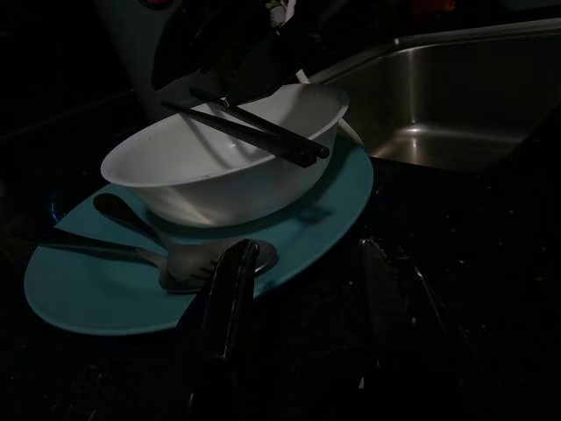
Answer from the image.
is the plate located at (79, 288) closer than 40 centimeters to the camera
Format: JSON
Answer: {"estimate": true}
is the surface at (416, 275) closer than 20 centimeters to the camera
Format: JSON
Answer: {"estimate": true}
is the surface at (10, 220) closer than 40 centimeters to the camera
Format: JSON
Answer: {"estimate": true}
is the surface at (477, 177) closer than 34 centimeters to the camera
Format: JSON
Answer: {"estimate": true}
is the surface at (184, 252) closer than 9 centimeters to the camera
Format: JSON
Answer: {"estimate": false}
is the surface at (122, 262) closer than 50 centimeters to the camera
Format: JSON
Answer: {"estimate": true}
